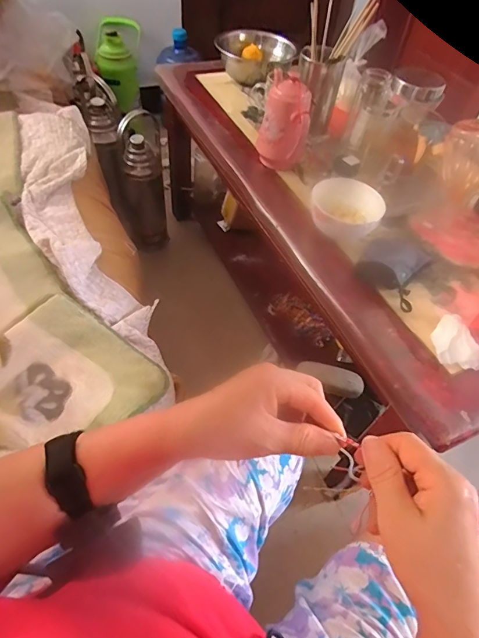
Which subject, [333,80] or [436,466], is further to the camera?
[333,80]

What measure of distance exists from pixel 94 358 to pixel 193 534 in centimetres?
30.6

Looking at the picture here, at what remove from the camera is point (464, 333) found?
1.986 ft

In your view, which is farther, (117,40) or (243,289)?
(117,40)

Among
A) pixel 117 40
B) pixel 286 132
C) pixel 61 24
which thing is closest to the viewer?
pixel 286 132

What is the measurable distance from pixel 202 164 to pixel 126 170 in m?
0.239

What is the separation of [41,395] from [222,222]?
802mm

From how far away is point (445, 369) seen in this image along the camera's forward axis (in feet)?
1.964

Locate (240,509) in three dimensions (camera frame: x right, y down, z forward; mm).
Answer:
(1, 226, 474)

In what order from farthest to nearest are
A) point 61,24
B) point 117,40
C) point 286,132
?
point 117,40
point 61,24
point 286,132

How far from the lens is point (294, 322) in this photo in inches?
42.23

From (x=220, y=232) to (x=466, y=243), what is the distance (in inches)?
27.50

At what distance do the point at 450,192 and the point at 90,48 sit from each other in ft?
4.750

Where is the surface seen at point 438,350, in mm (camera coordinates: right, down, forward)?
(306, 48, 614)

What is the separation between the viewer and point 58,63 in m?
1.110

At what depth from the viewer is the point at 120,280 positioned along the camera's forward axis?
750mm

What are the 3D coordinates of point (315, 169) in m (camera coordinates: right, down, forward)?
(0.162, -0.318, 0.852)

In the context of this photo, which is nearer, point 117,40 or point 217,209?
point 217,209

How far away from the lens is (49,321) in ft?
2.046

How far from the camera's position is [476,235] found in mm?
757

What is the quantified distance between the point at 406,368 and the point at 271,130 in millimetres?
528

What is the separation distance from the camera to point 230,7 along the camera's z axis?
1.949 m

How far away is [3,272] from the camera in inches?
26.16
